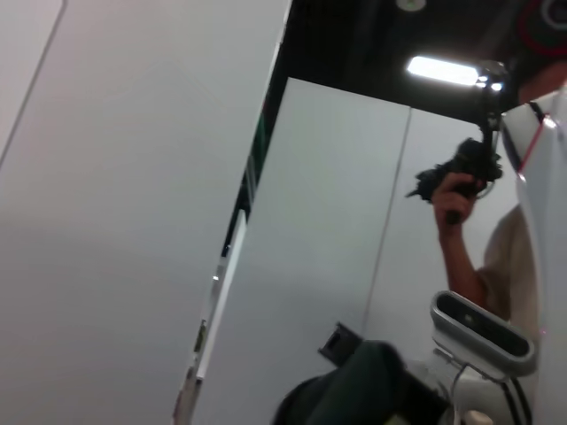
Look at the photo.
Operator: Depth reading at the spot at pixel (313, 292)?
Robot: 1.59 meters
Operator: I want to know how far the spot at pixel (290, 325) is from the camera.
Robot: 1.56 meters
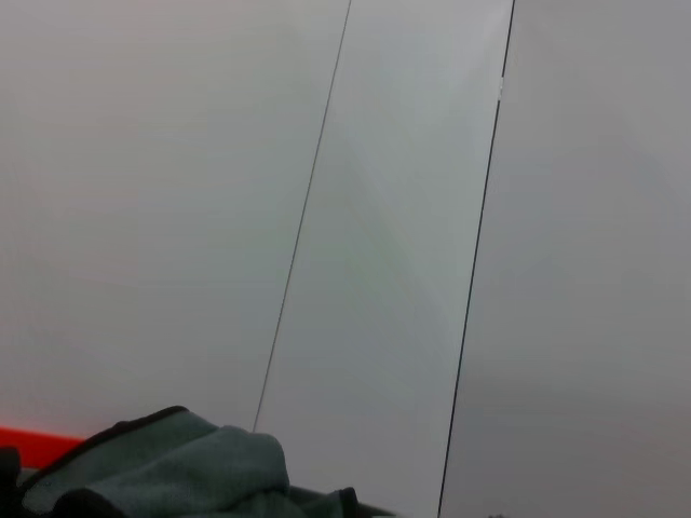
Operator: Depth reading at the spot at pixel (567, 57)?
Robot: 1.03 meters
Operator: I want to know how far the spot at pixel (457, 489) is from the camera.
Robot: 0.91 meters
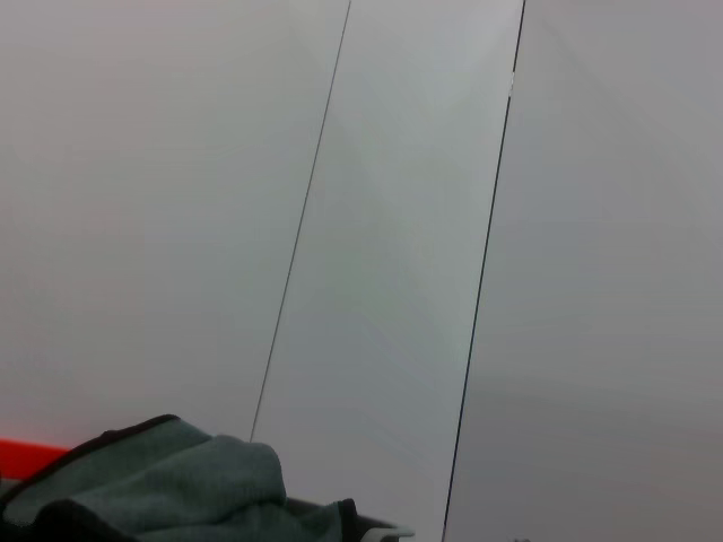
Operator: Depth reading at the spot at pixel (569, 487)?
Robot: 0.86 meters
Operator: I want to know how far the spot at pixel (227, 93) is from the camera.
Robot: 0.62 meters
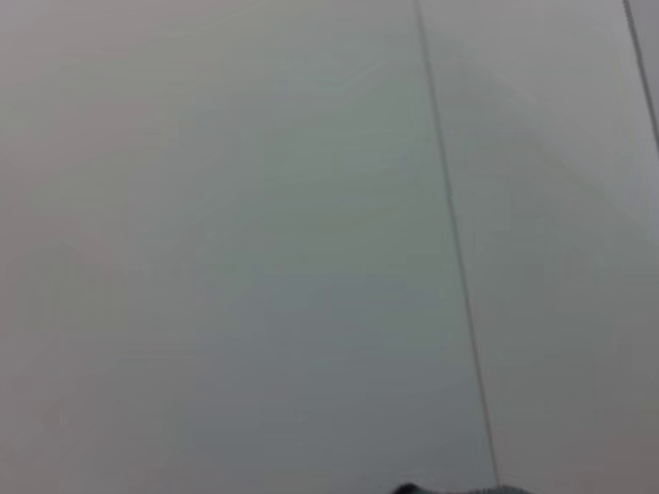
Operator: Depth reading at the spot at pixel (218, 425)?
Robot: 0.37 meters
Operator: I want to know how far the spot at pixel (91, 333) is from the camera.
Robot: 0.34 meters
